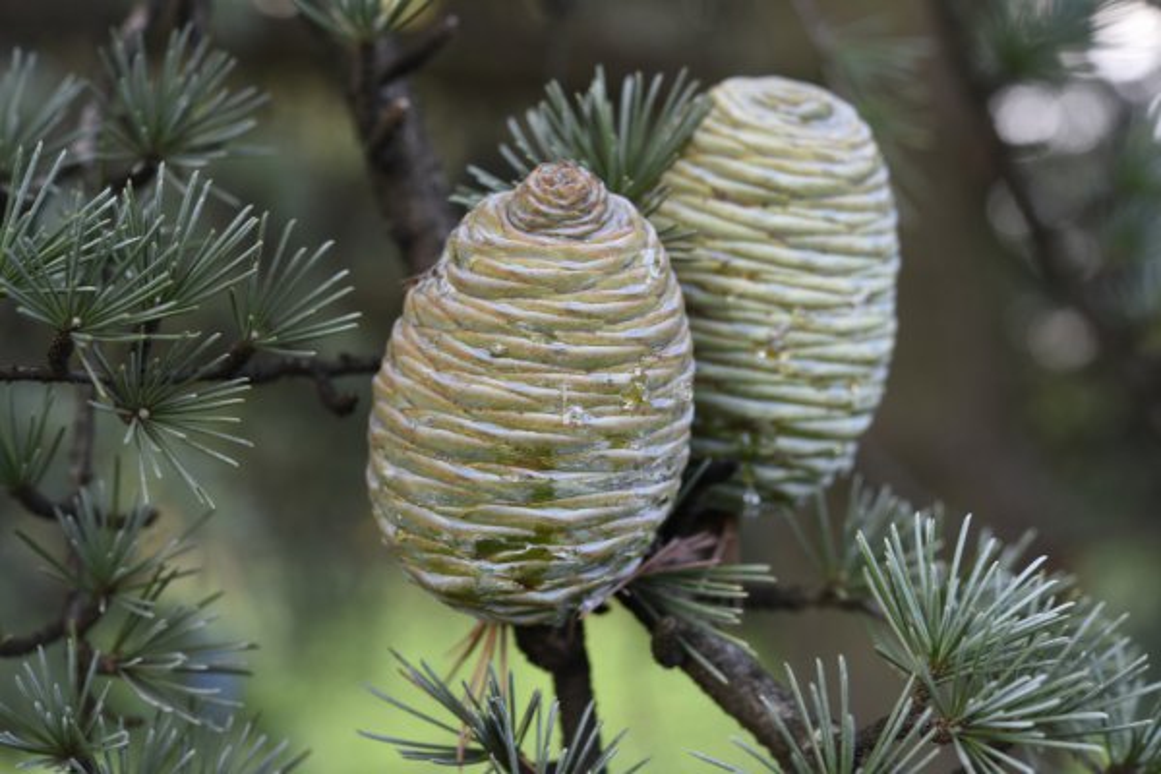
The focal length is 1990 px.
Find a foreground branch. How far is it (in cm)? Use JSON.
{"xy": [736, 670], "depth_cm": 38.9}
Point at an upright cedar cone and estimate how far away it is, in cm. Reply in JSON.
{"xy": [535, 405], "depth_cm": 34.7}
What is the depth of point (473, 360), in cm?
34.9
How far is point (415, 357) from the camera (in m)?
0.35
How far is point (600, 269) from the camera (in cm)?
35.0
